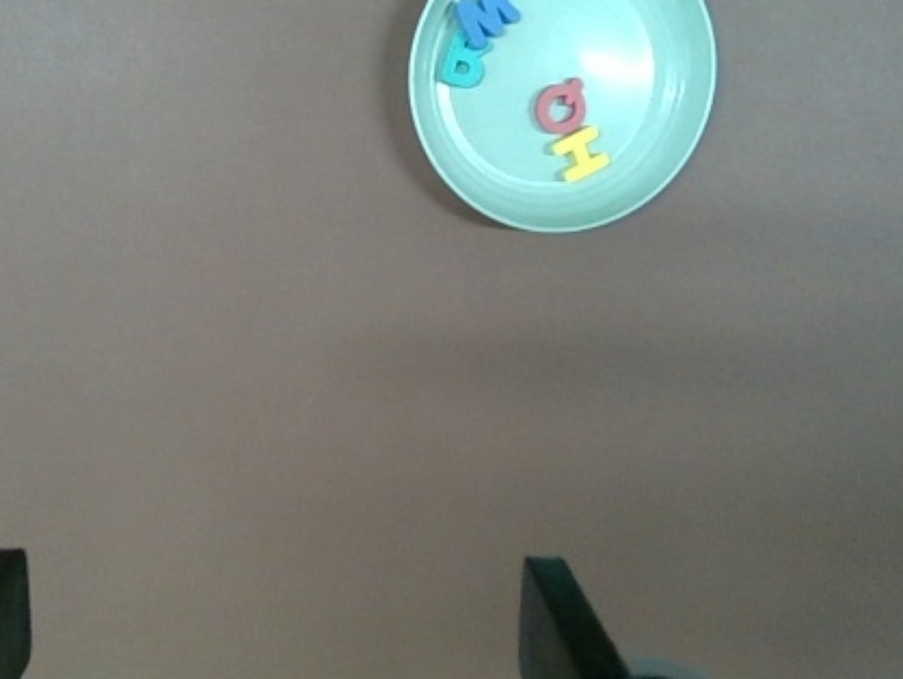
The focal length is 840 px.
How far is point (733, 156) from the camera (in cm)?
57.5
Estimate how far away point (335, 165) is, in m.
0.562
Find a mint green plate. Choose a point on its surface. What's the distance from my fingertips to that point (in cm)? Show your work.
Where the fingertips would meet: at (278, 596), depth ~ 16.4 cm
Mint green plate: at (614, 16), depth ~ 54.9 cm
Ahead = object depth - fingertip depth = 54.9 - 16.4 = 38.5 cm
Right of the fingertips ~ 19.7 cm
Down from the fingertips ~ -23.5 cm
Straight-line distance = sqrt(ahead**2 + right**2 + down**2) = sqrt(38.5**2 + 19.7**2 + (-23.5)**2) = 49.2 cm
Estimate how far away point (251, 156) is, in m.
0.558
